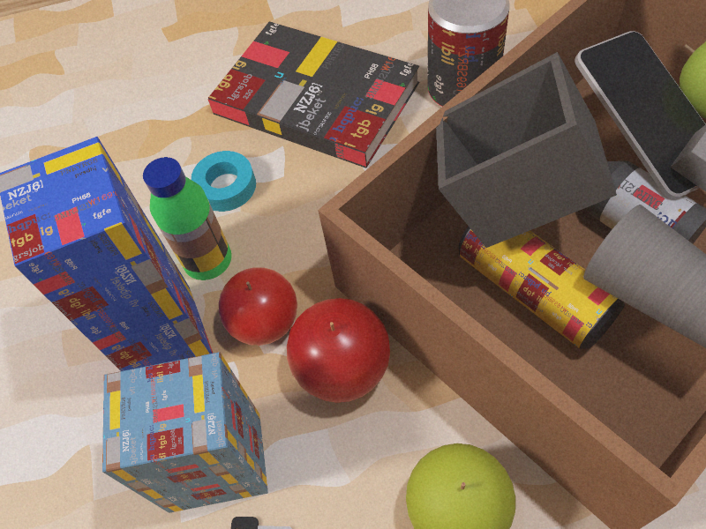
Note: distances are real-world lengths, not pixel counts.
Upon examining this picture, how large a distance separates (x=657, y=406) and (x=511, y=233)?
0.177 metres

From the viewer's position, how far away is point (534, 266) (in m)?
0.545

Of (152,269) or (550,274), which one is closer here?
(152,269)

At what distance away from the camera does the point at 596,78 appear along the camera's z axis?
58.0 centimetres

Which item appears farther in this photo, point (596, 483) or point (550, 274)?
point (550, 274)

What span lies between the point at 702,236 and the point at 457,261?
215 millimetres

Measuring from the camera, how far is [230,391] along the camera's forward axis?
0.459m

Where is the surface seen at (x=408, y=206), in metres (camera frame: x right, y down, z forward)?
(0.048, -0.050, 0.595)

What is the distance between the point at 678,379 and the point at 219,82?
0.544m

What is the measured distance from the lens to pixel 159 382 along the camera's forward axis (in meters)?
0.442

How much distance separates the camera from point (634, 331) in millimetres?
565

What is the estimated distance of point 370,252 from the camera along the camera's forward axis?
488 mm

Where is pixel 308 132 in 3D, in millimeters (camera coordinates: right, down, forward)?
(-44, -130, 678)

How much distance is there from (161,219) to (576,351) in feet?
1.160

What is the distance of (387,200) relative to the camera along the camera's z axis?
0.560 meters

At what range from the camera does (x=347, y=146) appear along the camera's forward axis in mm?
666

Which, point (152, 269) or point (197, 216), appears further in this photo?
point (197, 216)

